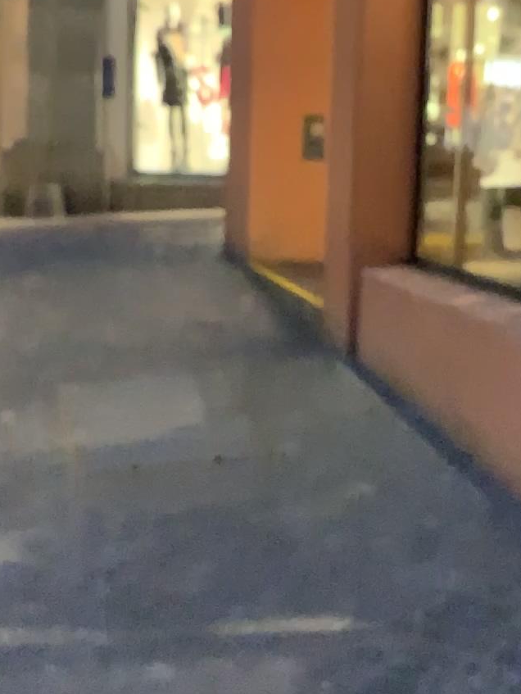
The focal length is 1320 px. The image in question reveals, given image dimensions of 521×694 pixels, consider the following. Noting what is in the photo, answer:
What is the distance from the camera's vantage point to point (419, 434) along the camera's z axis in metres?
4.74

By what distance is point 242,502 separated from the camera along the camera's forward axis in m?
4.10

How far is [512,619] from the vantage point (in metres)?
3.25

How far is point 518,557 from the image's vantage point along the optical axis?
3.67 metres

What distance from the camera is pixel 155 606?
337 centimetres
